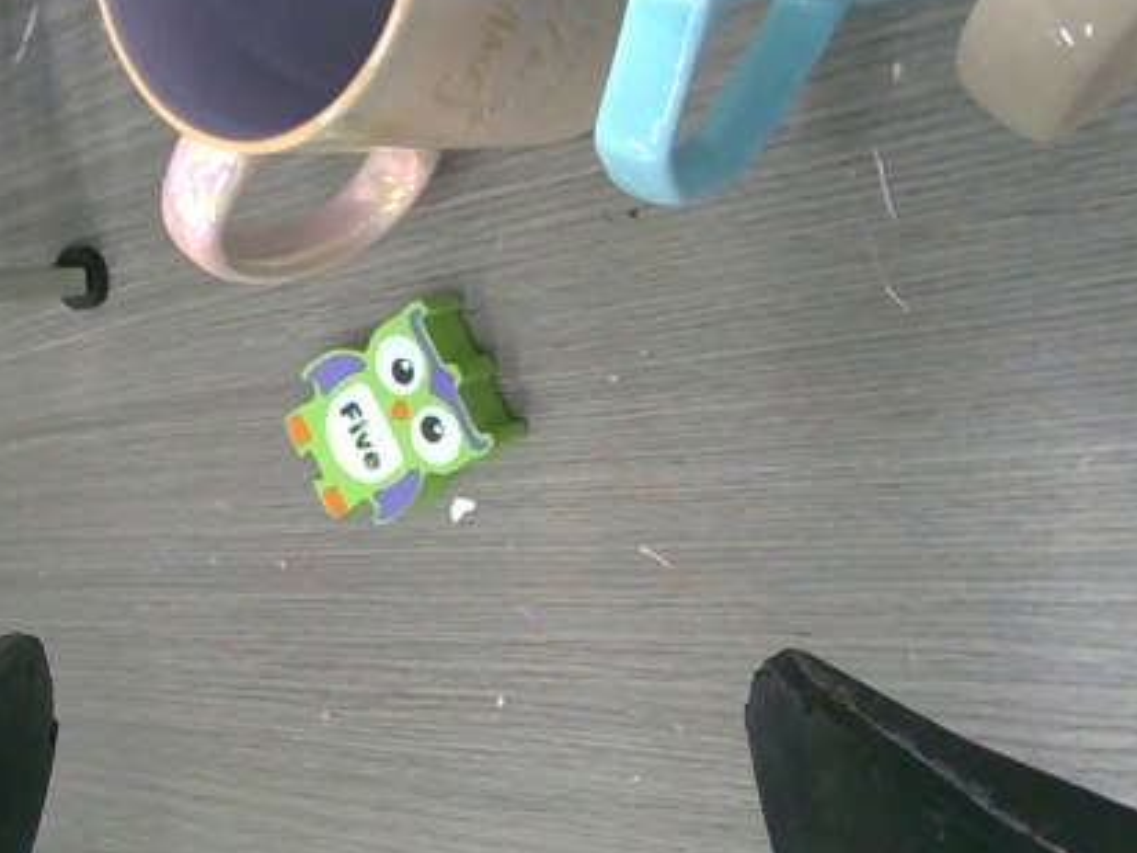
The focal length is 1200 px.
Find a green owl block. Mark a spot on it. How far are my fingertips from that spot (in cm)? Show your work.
Where the fingertips would meet: at (397, 665), depth ≈ 14.9 cm
Green owl block: at (398, 420), depth ≈ 35.4 cm
Forward = object depth - fingertip depth = 35.4 - 14.9 = 20.5 cm
Right of the fingertips ≈ -0.4 cm
Down from the fingertips ≈ -4.7 cm
Distance = √(forward² + right² + down²) = √(20.5² + (-0.4)² + (-4.7)²) = 21.0 cm
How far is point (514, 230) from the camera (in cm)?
33.7
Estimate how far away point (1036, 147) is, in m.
0.256
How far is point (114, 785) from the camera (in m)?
0.521
